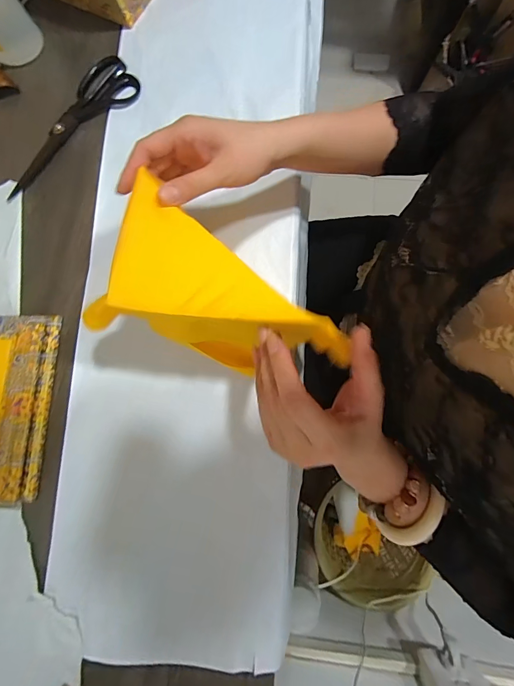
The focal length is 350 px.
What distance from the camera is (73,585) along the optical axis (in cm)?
42.7

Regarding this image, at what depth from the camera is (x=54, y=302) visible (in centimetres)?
43.1

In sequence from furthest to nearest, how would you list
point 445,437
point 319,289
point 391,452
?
point 319,289 → point 391,452 → point 445,437

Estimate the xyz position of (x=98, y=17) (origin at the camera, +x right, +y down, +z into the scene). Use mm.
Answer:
(-241, -498, 432)

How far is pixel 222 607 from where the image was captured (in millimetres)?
424

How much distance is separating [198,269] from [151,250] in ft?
0.138

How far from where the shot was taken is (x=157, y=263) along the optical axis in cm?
26.8

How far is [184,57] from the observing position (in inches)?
16.81

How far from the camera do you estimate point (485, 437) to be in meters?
0.237

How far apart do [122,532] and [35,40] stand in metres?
0.665

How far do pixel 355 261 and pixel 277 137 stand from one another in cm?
27.9

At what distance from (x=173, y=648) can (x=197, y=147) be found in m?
0.482

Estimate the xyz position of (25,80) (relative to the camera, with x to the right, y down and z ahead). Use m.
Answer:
(-0.340, -0.393, 0.442)

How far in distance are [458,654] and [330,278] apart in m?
0.628

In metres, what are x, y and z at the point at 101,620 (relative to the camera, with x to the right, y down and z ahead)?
(-0.156, 0.262, 0.425)

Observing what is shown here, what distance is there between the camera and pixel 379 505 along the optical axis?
332 millimetres

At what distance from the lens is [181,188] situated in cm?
26.0

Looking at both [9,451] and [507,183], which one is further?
[9,451]

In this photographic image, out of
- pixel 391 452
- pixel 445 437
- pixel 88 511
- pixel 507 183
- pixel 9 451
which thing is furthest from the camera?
pixel 88 511

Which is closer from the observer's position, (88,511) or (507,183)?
(507,183)

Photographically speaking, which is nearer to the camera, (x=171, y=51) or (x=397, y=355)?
(x=397, y=355)

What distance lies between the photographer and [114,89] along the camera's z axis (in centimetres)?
42.5

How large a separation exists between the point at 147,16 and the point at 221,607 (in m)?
0.763
